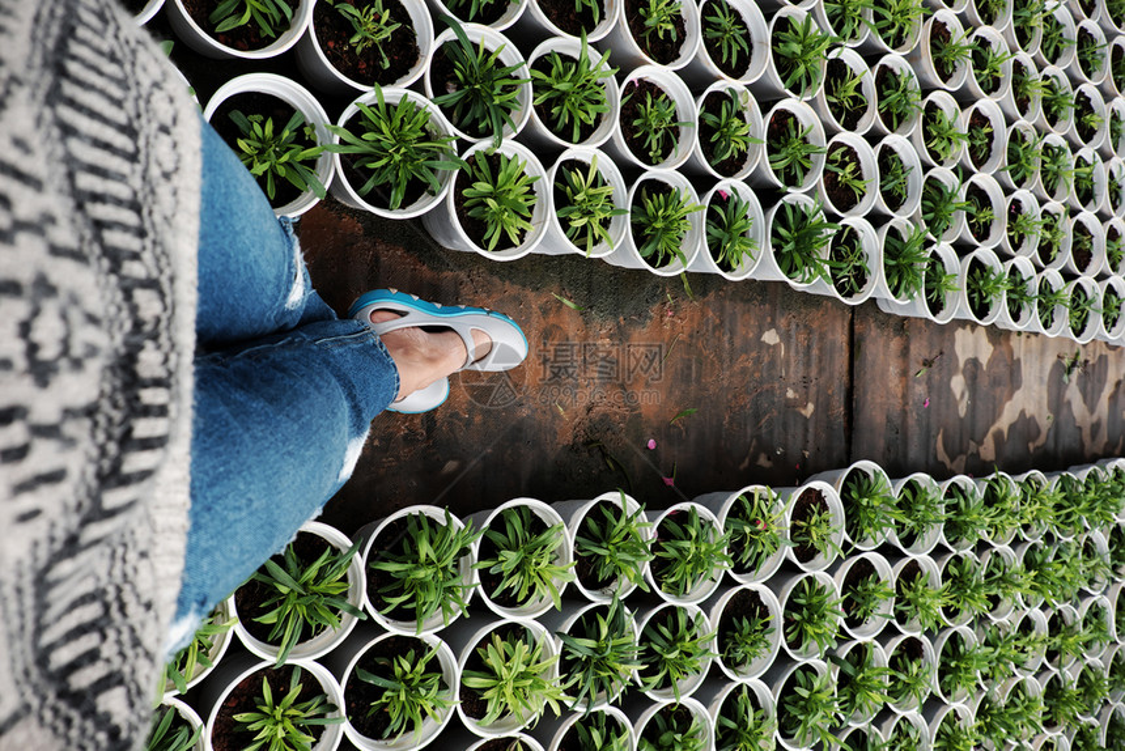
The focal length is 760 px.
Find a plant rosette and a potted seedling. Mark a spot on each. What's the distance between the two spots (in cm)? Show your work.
Plant rosette: at (279, 114), depth ≈ 75.3 cm
Potted seedling: at (275, 138), depth ≈ 74.0 cm
Offset across the image ≈ 2.7 cm
Depth offset = 75.3 - 74.0 = 1.3 cm
Total distance = sqrt(offset across the image^2 + depth offset^2) = sqrt(2.7^2 + 1.3^2) = 3.0 cm
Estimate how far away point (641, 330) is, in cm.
103.9
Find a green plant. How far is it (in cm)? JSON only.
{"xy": [395, 149], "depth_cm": 77.3}
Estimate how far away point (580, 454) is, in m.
1.00
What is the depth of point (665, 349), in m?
1.06
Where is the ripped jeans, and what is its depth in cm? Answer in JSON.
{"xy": [266, 390], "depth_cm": 47.9}
